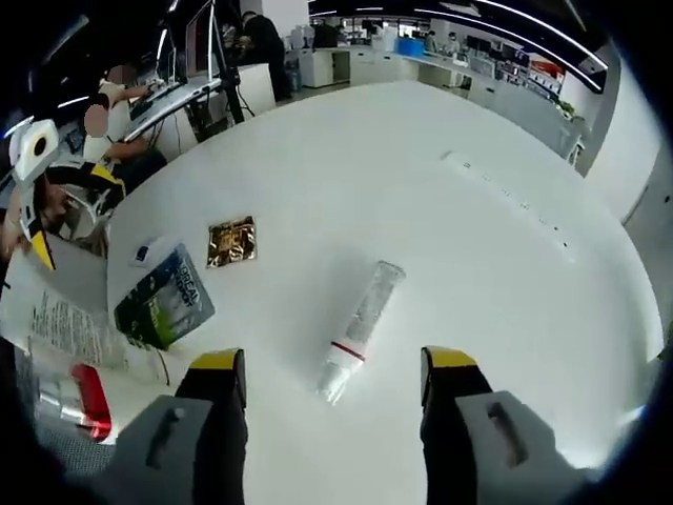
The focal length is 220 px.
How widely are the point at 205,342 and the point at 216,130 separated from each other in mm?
2209

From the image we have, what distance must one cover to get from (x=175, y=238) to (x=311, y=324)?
22.5cm

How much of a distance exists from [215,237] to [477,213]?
1.111 ft

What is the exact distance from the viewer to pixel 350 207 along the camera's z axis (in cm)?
25.7

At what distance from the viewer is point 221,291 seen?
0.658 ft

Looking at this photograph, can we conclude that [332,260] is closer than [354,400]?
No

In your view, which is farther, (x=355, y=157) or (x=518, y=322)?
(x=355, y=157)

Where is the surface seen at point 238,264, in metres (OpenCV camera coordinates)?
(-0.103, 0.014, 0.219)

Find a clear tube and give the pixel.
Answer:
(360, 329)

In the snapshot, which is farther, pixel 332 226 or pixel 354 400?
pixel 332 226

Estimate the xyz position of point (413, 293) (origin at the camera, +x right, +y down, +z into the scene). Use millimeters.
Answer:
(73, 38, 194)

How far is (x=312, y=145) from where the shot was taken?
35.0 centimetres

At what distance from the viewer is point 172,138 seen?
1151 millimetres

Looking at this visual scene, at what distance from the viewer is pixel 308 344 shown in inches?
6.76

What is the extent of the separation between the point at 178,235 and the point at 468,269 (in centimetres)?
36.2

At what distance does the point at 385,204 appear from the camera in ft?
0.850

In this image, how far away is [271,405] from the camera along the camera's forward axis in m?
0.141

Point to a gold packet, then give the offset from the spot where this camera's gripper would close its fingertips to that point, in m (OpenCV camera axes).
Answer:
(231,241), offset (-0.131, -0.067, 0.109)

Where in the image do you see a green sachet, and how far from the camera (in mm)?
(166,300), 191 mm

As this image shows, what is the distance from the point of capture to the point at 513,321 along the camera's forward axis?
0.542 ft
